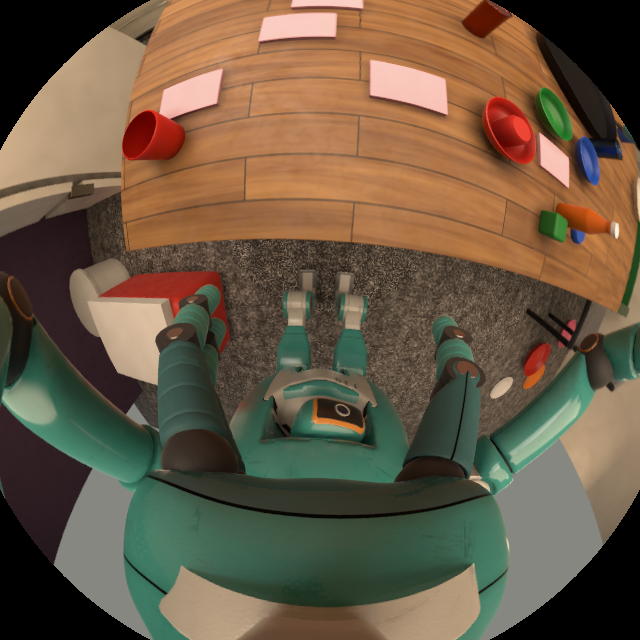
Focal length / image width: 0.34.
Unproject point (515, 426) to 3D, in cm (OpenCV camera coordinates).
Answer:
(29.4, 16.0, 20.6)

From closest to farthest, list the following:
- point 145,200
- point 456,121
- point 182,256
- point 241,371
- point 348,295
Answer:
point 456,121, point 145,200, point 348,295, point 182,256, point 241,371

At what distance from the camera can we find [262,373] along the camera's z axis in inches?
61.25

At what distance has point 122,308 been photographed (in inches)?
28.98

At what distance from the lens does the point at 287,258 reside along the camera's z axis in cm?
114.1

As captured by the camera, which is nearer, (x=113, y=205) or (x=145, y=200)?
(x=145, y=200)

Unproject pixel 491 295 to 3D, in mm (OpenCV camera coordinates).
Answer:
(1175, -168, 1168)

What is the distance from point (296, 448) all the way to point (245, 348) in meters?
1.30

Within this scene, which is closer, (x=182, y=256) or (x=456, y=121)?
(x=456, y=121)

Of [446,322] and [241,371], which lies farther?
[241,371]

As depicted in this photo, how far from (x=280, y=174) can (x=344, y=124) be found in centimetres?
13.8

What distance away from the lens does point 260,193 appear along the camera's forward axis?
1.028ft

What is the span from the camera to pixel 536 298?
1.14 m

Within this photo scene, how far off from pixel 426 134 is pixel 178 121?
0.46 metres

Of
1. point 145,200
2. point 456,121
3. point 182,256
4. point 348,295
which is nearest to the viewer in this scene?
point 456,121

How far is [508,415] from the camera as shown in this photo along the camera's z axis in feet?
6.17

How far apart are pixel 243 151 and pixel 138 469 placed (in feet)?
1.59

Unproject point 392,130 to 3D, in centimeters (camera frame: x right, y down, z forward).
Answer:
(11.9, -31.1, 24.8)

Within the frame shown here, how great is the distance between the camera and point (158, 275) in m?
1.09

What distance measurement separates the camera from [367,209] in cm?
32.1

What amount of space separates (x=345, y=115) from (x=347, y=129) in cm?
2.8

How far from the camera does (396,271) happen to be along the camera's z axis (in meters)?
1.15

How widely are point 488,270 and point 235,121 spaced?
1.49 m
